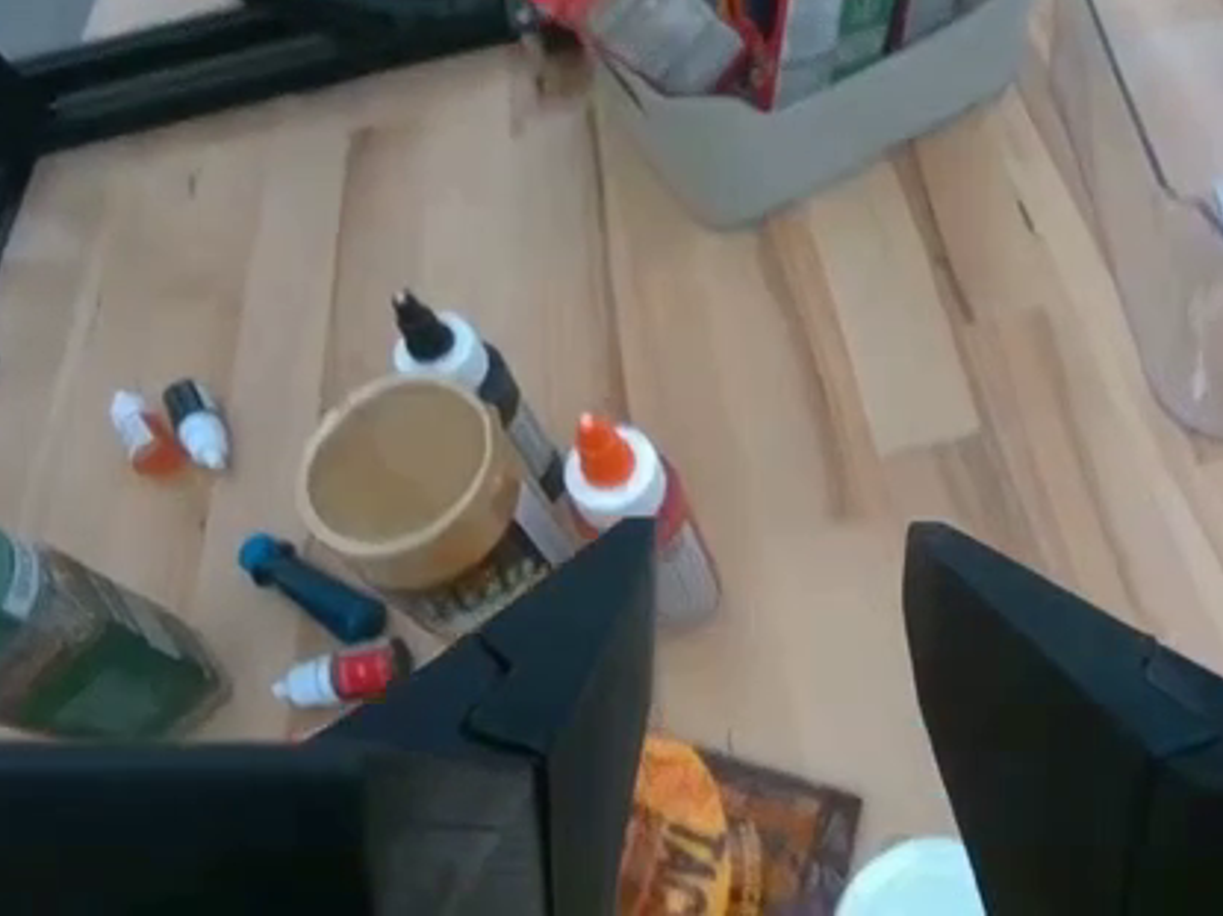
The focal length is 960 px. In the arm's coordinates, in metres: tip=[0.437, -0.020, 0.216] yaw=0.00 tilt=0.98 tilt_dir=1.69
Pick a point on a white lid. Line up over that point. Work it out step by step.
White lid: pixel (915, 867)
Spot straight below the gripper: (869, 870)
Gap right in the image ~ 0.011 m
Gap up in the image ~ -0.015 m
Image right, in the arm's axes = (cos(yaw), sin(yaw)) = (cos(0.00), sin(0.00)) = (1.000, 0.000)
Image up, in the arm's axes = (-sin(yaw), cos(yaw)) = (0.000, 1.000)
Move = gap right * image right + gap up * image up = 0.011 * (1.000, 0.000) + (-0.015) * (0.000, 1.000) = (0.011, -0.015) m
Target = tip + move = (0.437, -0.020) + (0.011, -0.015) = (0.448, -0.035) m
Distance to move = sqrt(0.011**2 + (-0.015)**2) = 0.019 m
Already lined up (within 0.02 m)? 0.019 < 0.02, so yes
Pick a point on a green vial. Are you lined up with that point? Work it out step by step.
Green vial: pixel (51, 649)
Spot straight below the gripper: (869, 870)
Gap right in the image ~ -0.236 m
Gap up in the image ~ 0.052 m
Image right, in the arm's axes = (cos(yaw), sin(yaw)) = (cos(0.00), sin(0.00)) = (1.000, 0.000)
Image up, in the arm's axes = (-sin(yaw), cos(yaw)) = (0.000, 1.000)
Move = gap right * image right + gap up * image up = -0.236 * (1.000, 0.000) + 0.052 * (0.000, 1.000) = (-0.236, 0.052) m
Target = tip + move = (0.437, -0.020) + (-0.236, 0.052) = (0.201, 0.032) m
Distance to move = sqrt((-0.236)**2 + 0.052**2) = 0.242 m
Lined up (within 0.02 m)? 0.242 >= 0.02, so no
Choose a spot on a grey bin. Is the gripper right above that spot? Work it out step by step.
Grey bin: pixel (747, 160)
Spot straight below the gripper: (869, 870)
Gap right in the image ~ -0.027 m
Gap up in the image ~ 0.281 m
Image right, in the arm's axes = (cos(yaw), sin(yaw)) = (cos(0.00), sin(0.00)) = (1.000, 0.000)
Image up, in the arm's axes = (-sin(yaw), cos(yaw)) = (0.000, 1.000)
Move = gap right * image right + gap up * image up = -0.027 * (1.000, 0.000) + 0.281 * (0.000, 1.000) = (-0.027, 0.281) m
Target = tip + move = (0.437, -0.020) + (-0.027, 0.281) = (0.410, 0.261) m
Distance to move = sqrt((-0.027)**2 + 0.281**2) = 0.282 m
Lined up (within 0.02 m)? 0.282 >= 0.02, so no
